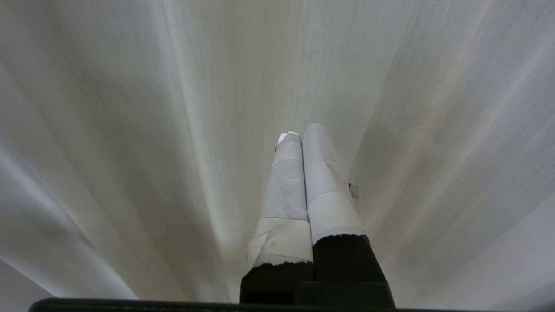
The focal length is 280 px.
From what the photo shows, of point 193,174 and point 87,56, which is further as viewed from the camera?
point 193,174

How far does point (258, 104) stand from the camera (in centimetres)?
14.8

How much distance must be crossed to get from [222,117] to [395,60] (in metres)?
0.091

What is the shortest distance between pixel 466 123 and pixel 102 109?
19.3 centimetres

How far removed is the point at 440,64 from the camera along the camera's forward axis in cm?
13.1

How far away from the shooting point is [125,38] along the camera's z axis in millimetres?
125

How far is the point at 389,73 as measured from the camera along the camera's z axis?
0.135 m

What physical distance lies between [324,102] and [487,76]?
78 millimetres

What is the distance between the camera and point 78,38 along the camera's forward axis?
12.3cm

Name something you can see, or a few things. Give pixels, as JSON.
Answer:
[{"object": "curtains", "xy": [130, 130]}]

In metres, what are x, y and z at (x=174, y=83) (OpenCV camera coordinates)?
(-0.052, -0.037, 0.139)

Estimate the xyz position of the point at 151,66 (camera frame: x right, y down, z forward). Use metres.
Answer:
(-0.061, -0.044, 0.133)

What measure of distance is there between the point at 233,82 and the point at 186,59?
2.4 centimetres

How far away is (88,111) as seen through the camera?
0.145m

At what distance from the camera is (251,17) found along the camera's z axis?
4.98 inches

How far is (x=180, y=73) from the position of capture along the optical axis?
0.136m
